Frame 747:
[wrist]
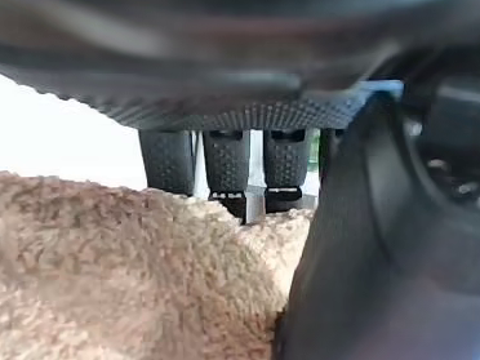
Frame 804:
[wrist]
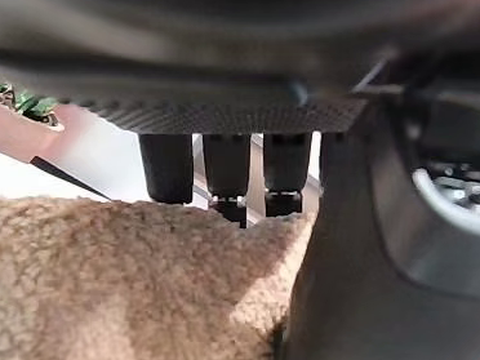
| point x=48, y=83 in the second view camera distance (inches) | 2.6 |
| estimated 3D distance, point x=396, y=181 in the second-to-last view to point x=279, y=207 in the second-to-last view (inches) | 3.8 |
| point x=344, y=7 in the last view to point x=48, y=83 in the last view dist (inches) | 1.8 |
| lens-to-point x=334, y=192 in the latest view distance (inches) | 2.7 |
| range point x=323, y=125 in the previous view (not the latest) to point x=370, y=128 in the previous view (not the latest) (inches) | 0.7 |
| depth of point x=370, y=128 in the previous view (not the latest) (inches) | 2.5 |
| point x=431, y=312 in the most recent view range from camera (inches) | 2.3 |
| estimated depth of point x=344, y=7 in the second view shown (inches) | 2.1 |
